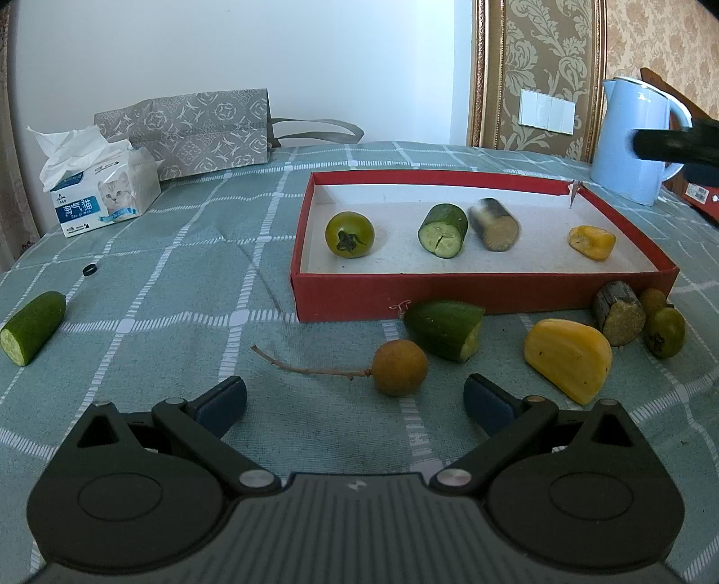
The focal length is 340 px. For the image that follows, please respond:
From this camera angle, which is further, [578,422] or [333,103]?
[333,103]

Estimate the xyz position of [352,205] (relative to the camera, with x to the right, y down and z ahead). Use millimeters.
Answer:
(-4, -94, 326)

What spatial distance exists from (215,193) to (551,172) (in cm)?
54.2

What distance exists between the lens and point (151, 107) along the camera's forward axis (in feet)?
1.210

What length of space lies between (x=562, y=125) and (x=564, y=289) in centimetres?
73.6

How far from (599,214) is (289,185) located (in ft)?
1.205

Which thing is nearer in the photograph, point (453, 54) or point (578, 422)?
point (578, 422)

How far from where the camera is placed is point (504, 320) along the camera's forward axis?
0.197 metres

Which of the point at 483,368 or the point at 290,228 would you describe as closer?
the point at 483,368

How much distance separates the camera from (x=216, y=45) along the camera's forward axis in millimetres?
540

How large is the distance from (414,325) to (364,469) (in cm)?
7.7

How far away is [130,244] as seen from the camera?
281 millimetres

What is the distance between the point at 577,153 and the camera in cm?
69.4

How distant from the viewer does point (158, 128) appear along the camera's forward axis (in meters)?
0.386

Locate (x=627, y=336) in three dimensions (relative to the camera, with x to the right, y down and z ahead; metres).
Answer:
(0.176, 0.024, 0.167)

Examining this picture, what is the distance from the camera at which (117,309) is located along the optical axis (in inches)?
8.04

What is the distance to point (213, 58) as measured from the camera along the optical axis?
558 mm

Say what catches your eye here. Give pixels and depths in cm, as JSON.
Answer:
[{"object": "dark cane stub", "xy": [494, 223], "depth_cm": 24.5}, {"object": "green wedge", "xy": [444, 328], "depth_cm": 16.0}, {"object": "red box", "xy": [484, 290], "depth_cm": 18.4}, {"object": "cut cucumber", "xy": [442, 229], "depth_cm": 23.2}]
